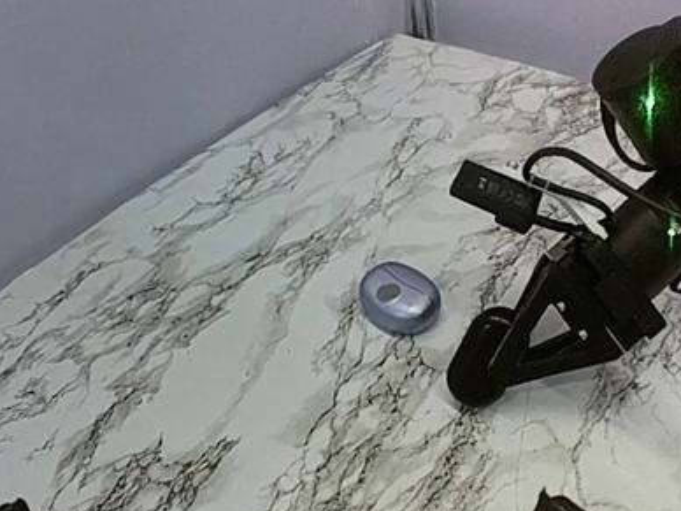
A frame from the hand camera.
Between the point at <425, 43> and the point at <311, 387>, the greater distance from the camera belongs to the point at <425, 43>.
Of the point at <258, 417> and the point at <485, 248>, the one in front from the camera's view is the point at <258, 417>.
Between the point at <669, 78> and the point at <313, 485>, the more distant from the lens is the point at <313, 485>.
